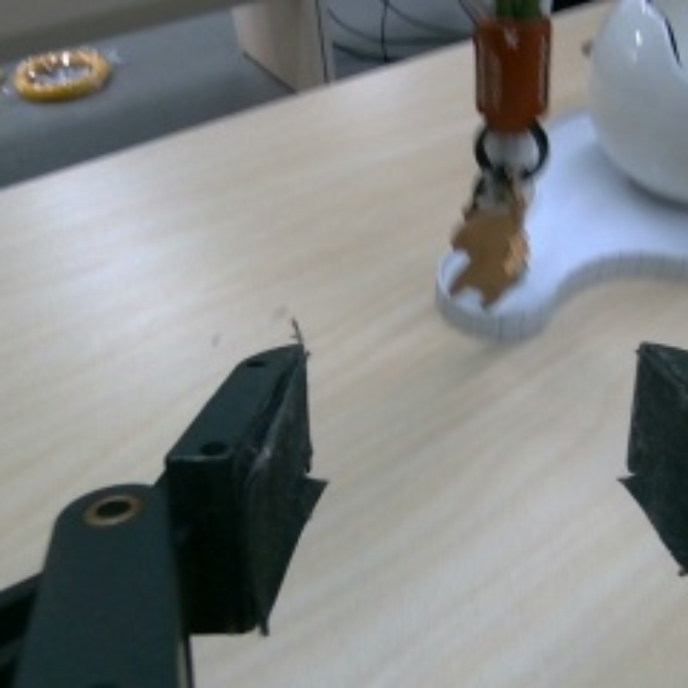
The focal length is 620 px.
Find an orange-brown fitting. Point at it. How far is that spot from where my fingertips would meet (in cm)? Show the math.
Where the fingertips would meet: at (473, 385), depth ~ 11.4 cm
Orange-brown fitting: at (511, 38), depth ~ 19.7 cm
Forward = object depth - fingertip depth = 19.7 - 11.4 = 8.3 cm
Right of the fingertips ~ 1.9 cm
Down from the fingertips ~ -10.5 cm
Total distance = sqrt(forward**2 + right**2 + down**2) = sqrt(8.3**2 + 1.9**2 + (-10.5)**2) = 13.5 cm
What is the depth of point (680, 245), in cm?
31.4
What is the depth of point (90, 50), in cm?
204.5
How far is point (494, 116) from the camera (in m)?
0.218
